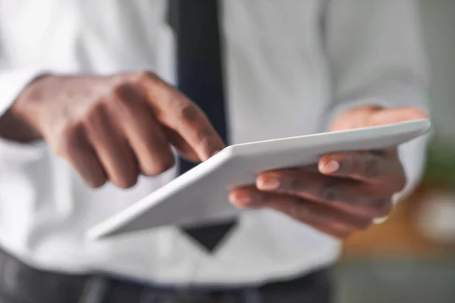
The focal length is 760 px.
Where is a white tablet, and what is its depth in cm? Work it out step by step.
Pixel: (239, 171)
Edge pixels: (87, 235), (427, 120)
Size in pixels = √((427 - 87)² + (235 - 120)²) = 359 px
True size ≈ 25.0 cm
Distance = focal length · true size / size in pixels = 760 · 25.0 / 359 = 52.9 cm
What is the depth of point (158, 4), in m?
0.785
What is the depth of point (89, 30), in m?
0.777
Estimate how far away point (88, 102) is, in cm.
60.8
